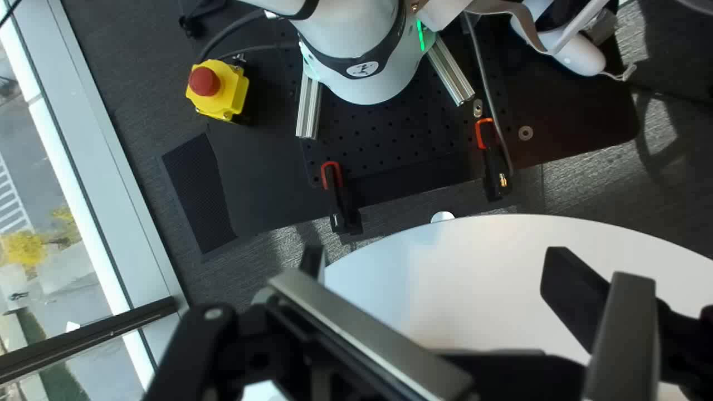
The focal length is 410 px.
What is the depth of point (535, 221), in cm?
55.8
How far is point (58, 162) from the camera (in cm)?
155.4
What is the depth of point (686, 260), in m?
0.517
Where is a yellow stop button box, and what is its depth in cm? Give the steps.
Location: (223, 94)
Opposite edges: (188, 83), (246, 96)
Size in the image = sqrt((246 - 188)^2 + (96 - 83)^2) = 59 px
Real size: about 8.4 cm
Depth = focal length * real size / size in the image = 410 * 8.4 / 59 = 58.4 cm
